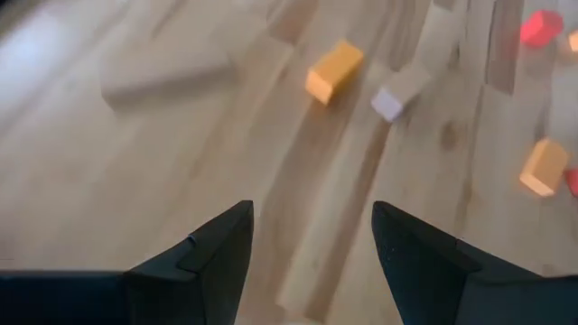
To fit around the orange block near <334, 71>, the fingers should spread 3 cm.
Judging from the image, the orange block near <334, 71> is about 7 cm long.
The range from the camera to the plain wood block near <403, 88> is 30 cm.
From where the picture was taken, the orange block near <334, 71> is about 29 cm away.
